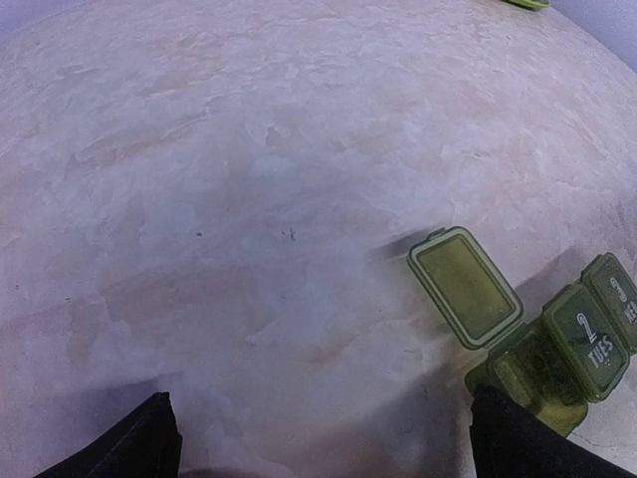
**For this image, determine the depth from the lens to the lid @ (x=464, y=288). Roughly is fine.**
5 in.

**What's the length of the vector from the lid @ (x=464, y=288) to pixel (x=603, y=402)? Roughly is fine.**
3 in.

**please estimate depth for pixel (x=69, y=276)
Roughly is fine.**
5 in.

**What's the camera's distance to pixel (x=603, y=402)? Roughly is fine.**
4 in.

